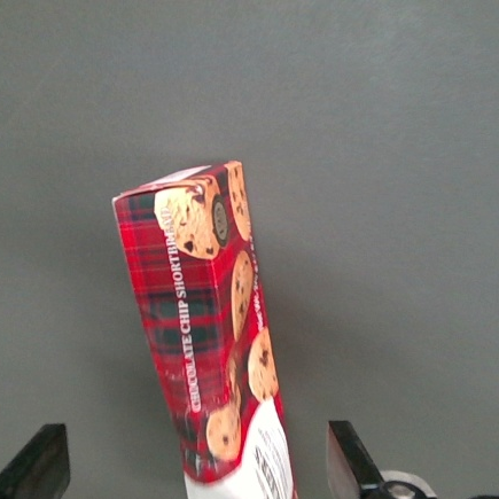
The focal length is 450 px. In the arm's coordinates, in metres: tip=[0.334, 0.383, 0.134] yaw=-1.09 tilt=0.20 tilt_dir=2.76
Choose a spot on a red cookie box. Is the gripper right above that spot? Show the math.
Red cookie box: at (208, 334)
Where the gripper would land: (213, 369)
Offset right in the image ~ -0.002 m
Offset up in the image ~ 0.017 m
Image right, in the arm's axes = (cos(yaw), sin(yaw)) = (cos(-1.09), sin(-1.09)) = (0.462, -0.887)
Image up, in the arm's axes = (-sin(yaw), cos(yaw)) = (0.887, 0.462)
Move = offset right * image right + offset up * image up = -0.002 * (0.462, -0.887) + 0.017 * (0.887, 0.462) = (0.014, 0.010) m
Goal = tip + move = (0.334, 0.383) + (0.014, 0.010) = (0.348, 0.393) m
Distance to move = sqrt(0.014**2 + 0.010**2) = 0.017 m
Lined up (within 0.02 m)? 0.017 < 0.02, so yes
